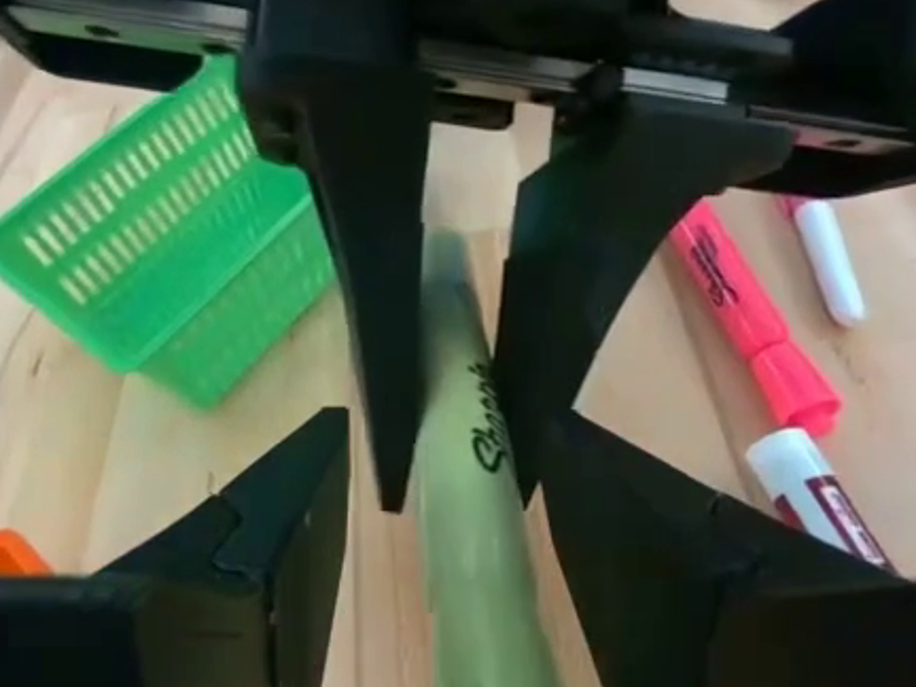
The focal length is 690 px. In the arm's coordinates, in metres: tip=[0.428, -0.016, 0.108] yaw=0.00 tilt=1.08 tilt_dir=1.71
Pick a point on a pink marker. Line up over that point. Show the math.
Pink marker: pixel (802, 401)
Where the gripper would land: (450, 443)
Offset right in the image ≈ 0.092 m
Offset up in the image ≈ 0.061 m
Image right, in the arm's axes = (cos(yaw), sin(yaw)) = (cos(0.00), sin(0.00)) = (1.000, 0.000)
Image up, in the arm's axes = (-sin(yaw), cos(yaw)) = (0.000, 1.000)
Move = offset right × image right + offset up × image up = 0.092 × (1.000, 0.000) + 0.061 × (0.000, 1.000) = (0.092, 0.061) m
Target = tip + move = (0.428, -0.016) + (0.092, 0.061) = (0.520, 0.045) m
Distance to move = √(0.092² + 0.061²) = 0.110 m
Lined up before the move (within 0.02 m)? 0.110 ≥ 0.02, so no
